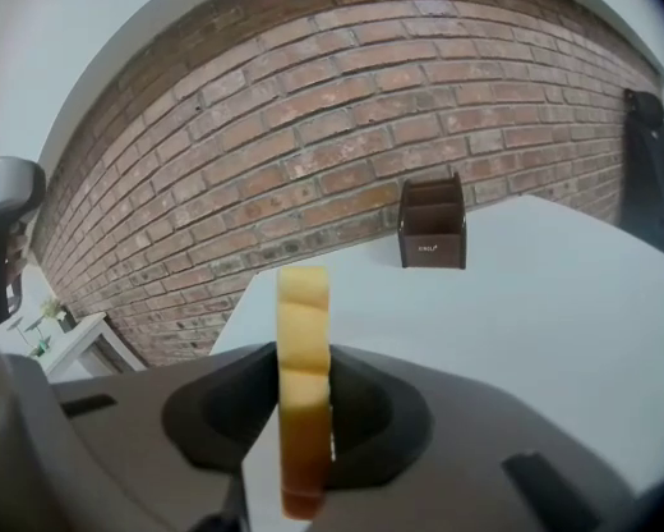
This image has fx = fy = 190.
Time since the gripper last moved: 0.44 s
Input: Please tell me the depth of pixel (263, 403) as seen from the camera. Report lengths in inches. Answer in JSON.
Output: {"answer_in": 3.6}
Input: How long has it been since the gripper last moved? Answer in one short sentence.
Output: It has been 0.44 s since the gripper last moved.
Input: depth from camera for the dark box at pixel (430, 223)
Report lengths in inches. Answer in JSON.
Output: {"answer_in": 11.3}
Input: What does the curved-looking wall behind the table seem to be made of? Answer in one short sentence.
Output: The wall seems to be made of bricks with mortar between them.
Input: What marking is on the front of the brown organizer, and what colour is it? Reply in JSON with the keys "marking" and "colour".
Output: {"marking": "small lettering", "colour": "white"}
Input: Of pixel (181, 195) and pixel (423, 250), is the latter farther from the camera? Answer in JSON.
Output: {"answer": false}
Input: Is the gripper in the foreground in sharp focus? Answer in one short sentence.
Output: No, the gripper in the foreground looks blurry.
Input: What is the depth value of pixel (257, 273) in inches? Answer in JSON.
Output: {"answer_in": 19.6}
